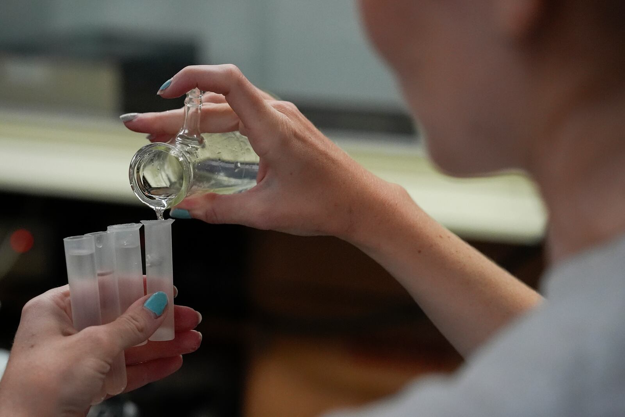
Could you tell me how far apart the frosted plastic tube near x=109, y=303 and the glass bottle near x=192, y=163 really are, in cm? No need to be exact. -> 11
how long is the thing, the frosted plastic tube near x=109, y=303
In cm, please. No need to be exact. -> 10
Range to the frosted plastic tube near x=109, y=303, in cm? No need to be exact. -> 60
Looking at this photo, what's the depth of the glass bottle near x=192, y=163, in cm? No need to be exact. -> 65
